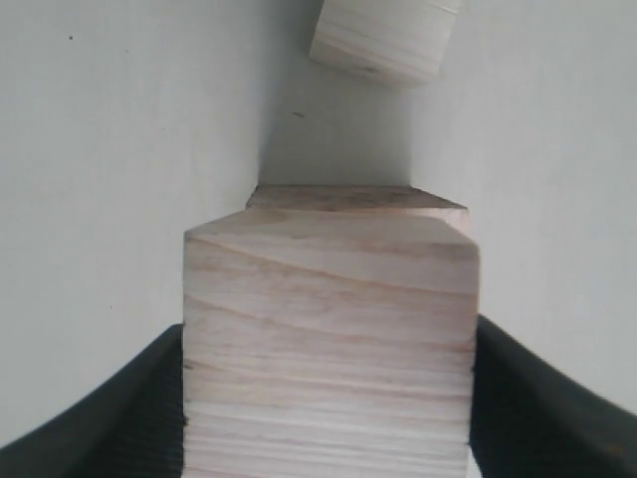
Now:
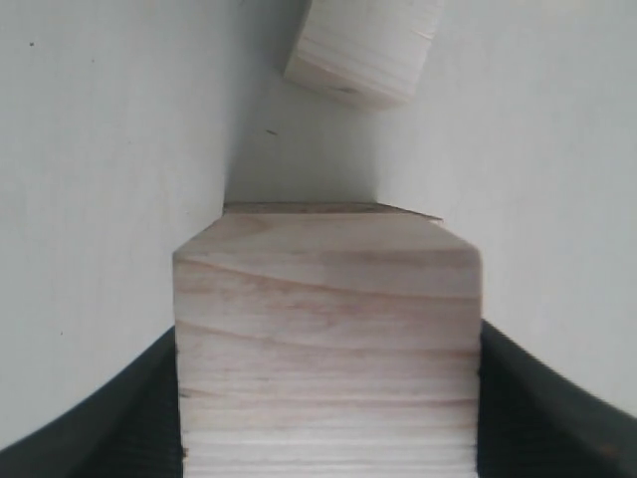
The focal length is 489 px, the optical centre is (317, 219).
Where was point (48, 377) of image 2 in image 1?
[97, 349]
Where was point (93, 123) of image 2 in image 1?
[129, 112]
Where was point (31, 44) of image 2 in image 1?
[70, 37]
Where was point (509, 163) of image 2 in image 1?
[552, 140]
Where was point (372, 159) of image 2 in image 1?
[403, 140]
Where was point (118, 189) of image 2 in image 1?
[155, 174]
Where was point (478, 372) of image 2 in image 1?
on the gripper
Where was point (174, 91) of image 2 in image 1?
[204, 77]
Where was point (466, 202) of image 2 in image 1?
[504, 182]
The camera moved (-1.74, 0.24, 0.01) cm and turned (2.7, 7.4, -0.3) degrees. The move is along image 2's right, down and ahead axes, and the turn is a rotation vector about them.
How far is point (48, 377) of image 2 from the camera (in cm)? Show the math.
Match in image 1: (97, 349)
Lens distortion: small
Corrected for the turn = (97, 349) rotated by (-2.7, -7.4, 0.3) degrees = (11, 383)
Shift in x = 11 - 48 = -37 px
Pixels from centre = 11 - 317 = -306 px
Depth = (focal length * move right - pixels from centre * move ahead) / shift = (489 * (-1.74) - (-306) * 0.01) / (-37) = (-850.86 - (-3.06)) / (-37) = -847.8 / (-37) = 22.9 cm
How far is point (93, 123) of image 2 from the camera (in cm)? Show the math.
Match in image 1: (129, 112)
Lens distortion: small
Corrected for the turn = (129, 112) rotated by (-2.7, -7.4, 0.3) degrees = (55, 129)
Shift in x = 55 - 93 = -38 px
Pixels from centre = 55 - 317 = -262 px
Depth = (focal length * move right - pixels from centre * move ahead) / shift = (489 * (-1.74) - (-262) * 0.01) / (-38) = (-850.86 - (-2.62)) / (-38) = -848.24 / (-38) = 22.3 cm
